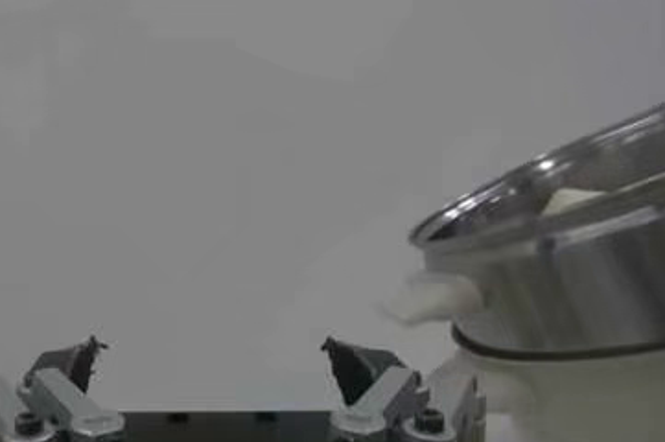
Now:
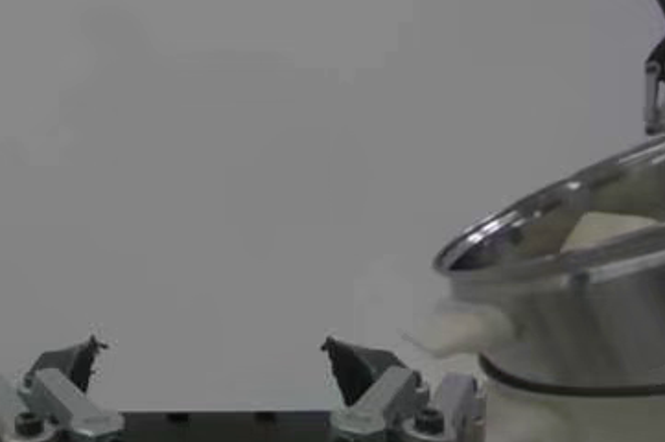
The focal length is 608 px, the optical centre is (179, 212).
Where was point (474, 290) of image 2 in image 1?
[446, 260]
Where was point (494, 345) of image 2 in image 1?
[463, 313]
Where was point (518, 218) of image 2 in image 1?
[494, 196]
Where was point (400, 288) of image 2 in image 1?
[381, 267]
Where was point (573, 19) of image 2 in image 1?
[554, 2]
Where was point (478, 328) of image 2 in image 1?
[447, 297]
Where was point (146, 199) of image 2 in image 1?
[130, 177]
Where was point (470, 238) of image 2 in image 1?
[447, 214]
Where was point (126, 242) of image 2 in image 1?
[110, 219]
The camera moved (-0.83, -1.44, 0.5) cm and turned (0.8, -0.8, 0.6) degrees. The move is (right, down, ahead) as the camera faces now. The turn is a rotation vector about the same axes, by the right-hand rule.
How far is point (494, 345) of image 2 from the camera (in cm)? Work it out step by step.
Same point in image 1: (463, 313)
Lens distortion: small
Without the rotation = (463, 313) rotated by (-0.8, 0.8, -0.6) degrees = (475, 319)
Disparity in y = 319 − 345 = -26 px
Pixels from centre = 319 − 212 = 107 px
Depth = (focal length × move down − pixels from centre × move ahead) / disparity = (608 × (-1.44) − 107 × 0.5) / (-26) = (-875.52 − 53.5) / (-26) = -929.02 / (-26) = 35.7 cm
